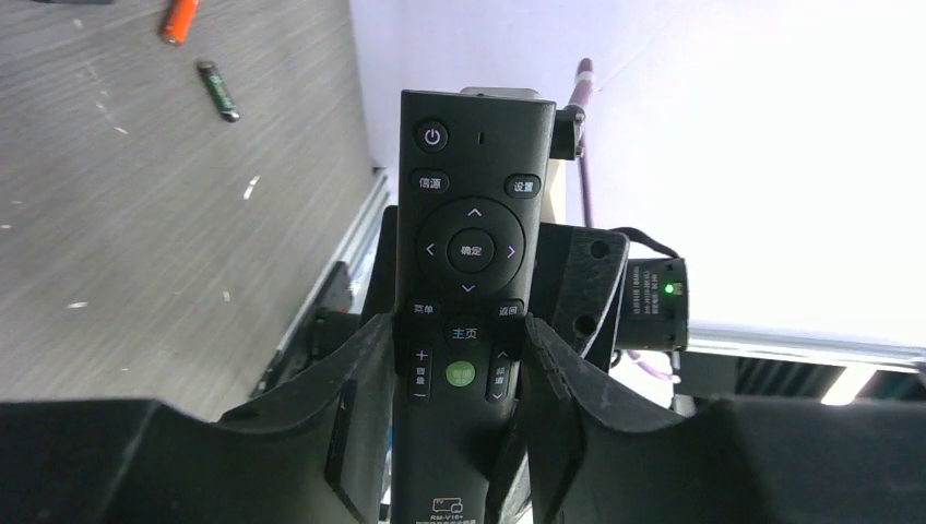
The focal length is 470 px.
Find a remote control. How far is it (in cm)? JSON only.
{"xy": [474, 144], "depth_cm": 11.4}
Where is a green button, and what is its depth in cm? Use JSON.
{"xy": [461, 371], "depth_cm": 13.4}
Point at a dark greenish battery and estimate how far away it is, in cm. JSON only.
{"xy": [213, 81], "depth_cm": 31.6}
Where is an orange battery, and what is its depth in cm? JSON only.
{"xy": [175, 30], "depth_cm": 27.7}
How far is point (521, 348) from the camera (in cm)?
13.4
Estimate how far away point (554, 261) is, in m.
0.195
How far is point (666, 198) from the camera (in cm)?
69.3
